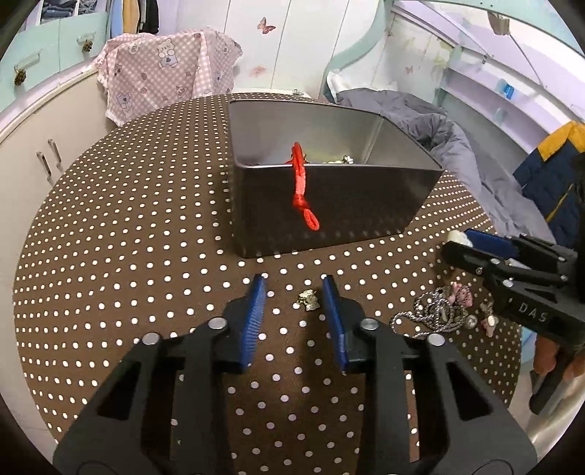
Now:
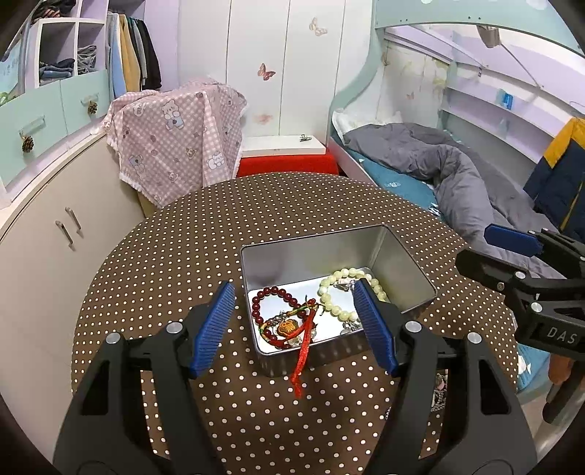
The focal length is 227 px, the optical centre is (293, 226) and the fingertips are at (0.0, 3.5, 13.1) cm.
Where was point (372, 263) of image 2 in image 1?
[365, 161]
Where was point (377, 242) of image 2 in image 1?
[371, 137]
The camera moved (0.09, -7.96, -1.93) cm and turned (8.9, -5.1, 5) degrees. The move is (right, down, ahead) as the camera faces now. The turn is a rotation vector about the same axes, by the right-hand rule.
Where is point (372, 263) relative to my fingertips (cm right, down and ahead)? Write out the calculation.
In image 1: (365, 161)
Lens distortion: too large to triangulate
Depth: about 23.8 cm
Right of the camera: about 8.8 cm
Down from the camera: about 4.2 cm
Offset = (right, down, depth) - fingertips = (8.8, 4.2, 23.8) - (0.0, 3.5, 13.1) = (8.8, 0.7, 10.7) cm
Would closing now pinch that exact spot? no
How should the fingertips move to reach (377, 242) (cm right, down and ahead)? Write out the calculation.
In image 1: (371, 137)
Lens distortion: too large to triangulate
Depth: about 22.1 cm
Right of the camera: about 8.7 cm
Down from the camera: about 1.7 cm
Offset = (right, down, depth) - fingertips = (8.7, 1.7, 22.1) - (0.0, 3.5, 13.1) = (8.7, -1.8, 9.0) cm
Would closing now pinch that exact spot? no
